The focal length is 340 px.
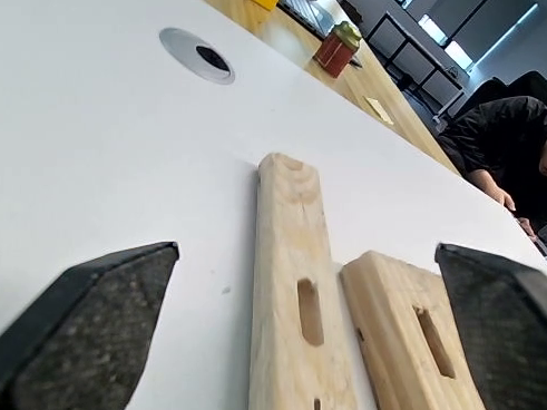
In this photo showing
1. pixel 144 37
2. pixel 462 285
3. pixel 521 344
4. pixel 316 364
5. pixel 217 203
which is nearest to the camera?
pixel 521 344

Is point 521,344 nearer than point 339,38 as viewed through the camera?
Yes

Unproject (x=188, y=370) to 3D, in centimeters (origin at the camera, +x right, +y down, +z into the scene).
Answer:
(-2.9, 5.7, 11.7)

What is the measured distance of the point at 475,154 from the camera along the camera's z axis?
1081 millimetres

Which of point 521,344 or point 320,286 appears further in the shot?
point 320,286

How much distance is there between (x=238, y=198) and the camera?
0.19m

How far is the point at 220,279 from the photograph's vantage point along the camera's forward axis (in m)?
0.15

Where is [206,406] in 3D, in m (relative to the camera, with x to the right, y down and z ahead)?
(-0.022, 0.067, 0.112)

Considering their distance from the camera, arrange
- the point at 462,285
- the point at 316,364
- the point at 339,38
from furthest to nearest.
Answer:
the point at 339,38 > the point at 316,364 > the point at 462,285

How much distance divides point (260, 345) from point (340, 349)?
34 millimetres

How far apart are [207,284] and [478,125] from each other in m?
1.23

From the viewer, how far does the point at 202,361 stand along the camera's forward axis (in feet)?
0.40

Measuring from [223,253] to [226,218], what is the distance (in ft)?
0.07

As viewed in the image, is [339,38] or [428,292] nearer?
[428,292]

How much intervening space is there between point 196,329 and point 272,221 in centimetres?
5.9

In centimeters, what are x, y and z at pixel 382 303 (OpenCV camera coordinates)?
(5.6, 5.0, 16.6)

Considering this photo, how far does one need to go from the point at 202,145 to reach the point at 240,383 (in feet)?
0.44

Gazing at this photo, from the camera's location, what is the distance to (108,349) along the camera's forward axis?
0.07m

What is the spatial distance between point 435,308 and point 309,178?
0.10 meters

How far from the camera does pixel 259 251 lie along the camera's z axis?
0.16m

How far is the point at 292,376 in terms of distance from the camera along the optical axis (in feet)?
0.37

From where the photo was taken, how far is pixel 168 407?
10.6 cm

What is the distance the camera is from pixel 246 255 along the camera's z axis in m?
0.17
